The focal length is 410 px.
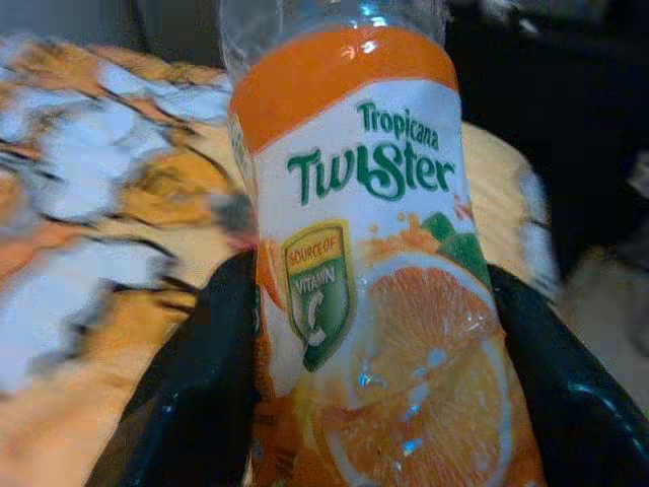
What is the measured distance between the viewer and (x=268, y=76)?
8.4 cm

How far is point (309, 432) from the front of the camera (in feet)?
0.21

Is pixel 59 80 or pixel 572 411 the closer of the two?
pixel 572 411

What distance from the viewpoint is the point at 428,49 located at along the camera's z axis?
85mm

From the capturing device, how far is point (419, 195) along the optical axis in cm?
7.3

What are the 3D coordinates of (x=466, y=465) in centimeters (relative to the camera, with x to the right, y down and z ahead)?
(2.1, 3.3, 6.1)

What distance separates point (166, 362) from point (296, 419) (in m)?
0.02

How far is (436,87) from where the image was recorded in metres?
0.08

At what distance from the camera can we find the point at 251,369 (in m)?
0.07

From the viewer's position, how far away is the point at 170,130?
1.604 feet

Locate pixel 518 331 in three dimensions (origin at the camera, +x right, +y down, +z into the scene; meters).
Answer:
(0.033, 0.016, 0.071)

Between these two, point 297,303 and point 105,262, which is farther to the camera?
point 105,262

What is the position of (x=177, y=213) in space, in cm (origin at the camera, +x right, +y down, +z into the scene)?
(-14.1, -2.6, 39.4)

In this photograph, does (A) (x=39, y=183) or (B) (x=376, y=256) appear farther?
(A) (x=39, y=183)

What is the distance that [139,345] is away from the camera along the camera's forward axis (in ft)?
0.98

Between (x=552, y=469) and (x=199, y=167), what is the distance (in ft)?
1.40

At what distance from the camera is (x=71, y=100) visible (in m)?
0.54

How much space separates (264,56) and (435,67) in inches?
1.39

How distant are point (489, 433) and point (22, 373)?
1.087 ft

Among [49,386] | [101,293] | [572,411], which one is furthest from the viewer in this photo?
[101,293]

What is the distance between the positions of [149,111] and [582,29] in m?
0.81

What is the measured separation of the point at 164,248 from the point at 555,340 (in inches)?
13.66

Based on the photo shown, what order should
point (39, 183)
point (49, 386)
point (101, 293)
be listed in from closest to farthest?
point (49, 386), point (101, 293), point (39, 183)
